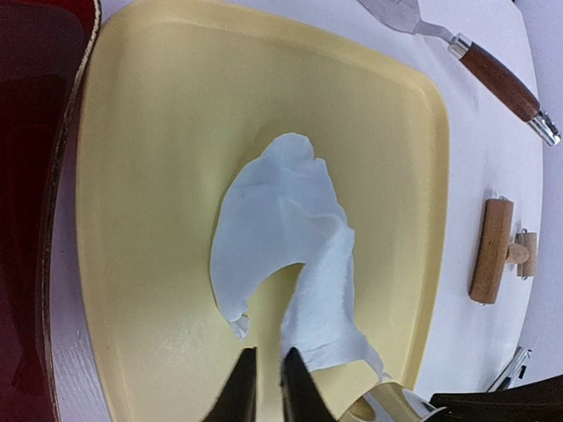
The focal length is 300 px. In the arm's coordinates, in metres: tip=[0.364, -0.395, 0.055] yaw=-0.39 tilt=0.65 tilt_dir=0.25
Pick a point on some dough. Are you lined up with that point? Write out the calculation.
Dough: pixel (273, 219)
Where the gripper would land if lowered vertically: (230, 316)
Gap right in the picture ≈ 0.020 m
Gap up in the picture ≈ 0.043 m
Picture right, in the arm's axes = (cos(yaw), sin(yaw)) = (cos(-0.39), sin(-0.39)) = (0.925, -0.380)
Picture up, in the arm's axes = (-sin(yaw), cos(yaw)) = (0.380, 0.925)
Move = gap right × picture right + gap up × picture up = 0.020 × (0.925, -0.380) + 0.043 × (0.380, 0.925) = (0.035, 0.032) m
Goal = tip + move = (0.364, -0.395) + (0.035, 0.032) = (0.399, -0.363) m
Length of the move = √(0.035² + 0.032²) = 0.047 m
Lined up (within 0.02 m)? 0.047 ≥ 0.02, so no
